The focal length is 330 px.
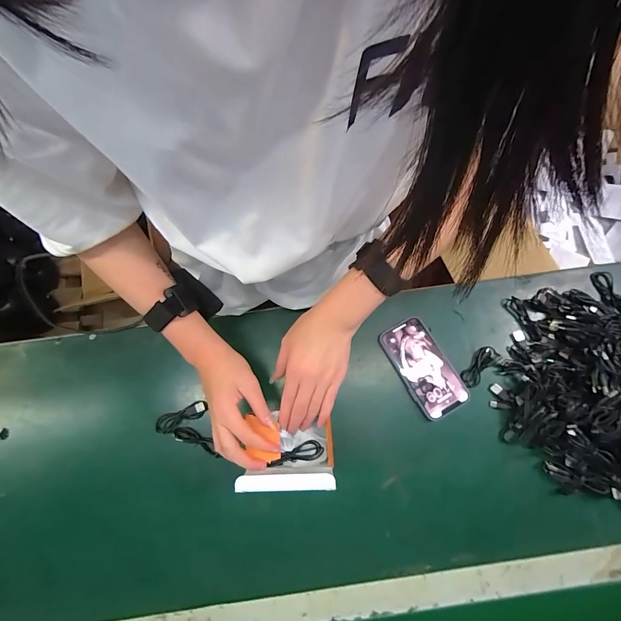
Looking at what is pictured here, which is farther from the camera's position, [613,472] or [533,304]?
[533,304]

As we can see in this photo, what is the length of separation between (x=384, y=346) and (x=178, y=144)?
38.6 centimetres

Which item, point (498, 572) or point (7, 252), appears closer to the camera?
point (498, 572)

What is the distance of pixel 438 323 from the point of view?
52.7cm

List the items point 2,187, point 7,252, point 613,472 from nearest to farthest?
1. point 2,187
2. point 613,472
3. point 7,252

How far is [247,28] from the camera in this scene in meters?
0.175

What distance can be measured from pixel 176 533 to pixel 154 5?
58.4 cm

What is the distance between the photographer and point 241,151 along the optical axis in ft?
0.794

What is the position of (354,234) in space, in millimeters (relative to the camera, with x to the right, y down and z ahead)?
(48, -82, 360)

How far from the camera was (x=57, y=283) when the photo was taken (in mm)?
1186

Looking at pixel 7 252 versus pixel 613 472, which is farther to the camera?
pixel 7 252

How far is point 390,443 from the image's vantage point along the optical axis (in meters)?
0.514

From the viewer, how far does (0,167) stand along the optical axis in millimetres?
236

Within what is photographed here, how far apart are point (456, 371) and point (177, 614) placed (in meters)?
0.507

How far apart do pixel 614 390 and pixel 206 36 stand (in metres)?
0.589

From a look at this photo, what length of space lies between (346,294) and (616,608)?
2.685ft

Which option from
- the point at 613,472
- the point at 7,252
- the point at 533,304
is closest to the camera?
the point at 613,472

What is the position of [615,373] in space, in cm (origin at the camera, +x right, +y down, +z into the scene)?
(41.8, 8.7, 45.2)

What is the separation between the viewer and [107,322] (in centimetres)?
128.8

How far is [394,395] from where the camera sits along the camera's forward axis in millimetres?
540

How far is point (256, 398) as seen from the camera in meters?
0.369

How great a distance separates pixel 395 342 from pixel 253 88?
39.2 centimetres

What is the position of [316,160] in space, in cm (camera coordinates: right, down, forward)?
(0.4, -11.1, 24.6)
